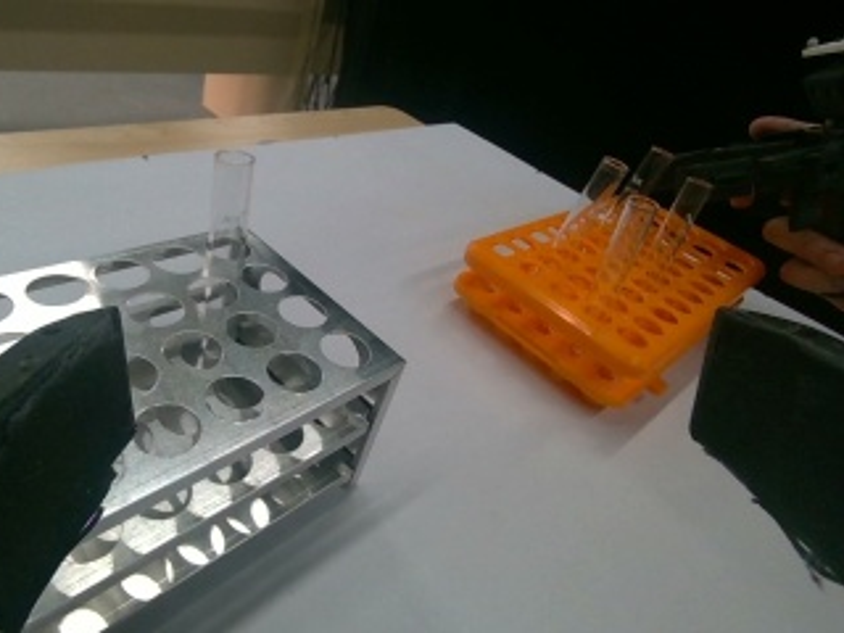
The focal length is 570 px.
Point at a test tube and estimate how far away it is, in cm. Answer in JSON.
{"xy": [233, 178], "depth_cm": 21.2}
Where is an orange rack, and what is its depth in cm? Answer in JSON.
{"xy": [607, 336], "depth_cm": 30.2}
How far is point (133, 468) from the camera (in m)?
0.150
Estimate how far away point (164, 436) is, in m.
0.159
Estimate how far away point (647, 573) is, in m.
0.250
